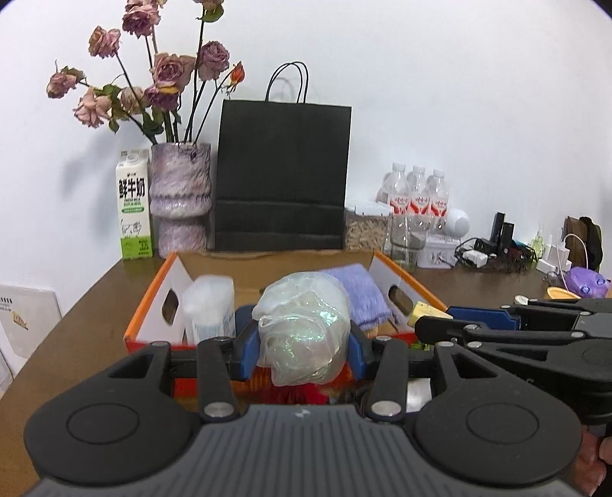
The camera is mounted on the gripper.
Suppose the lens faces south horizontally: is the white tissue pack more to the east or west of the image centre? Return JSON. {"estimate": "east"}
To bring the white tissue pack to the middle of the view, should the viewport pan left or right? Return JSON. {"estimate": "left"}
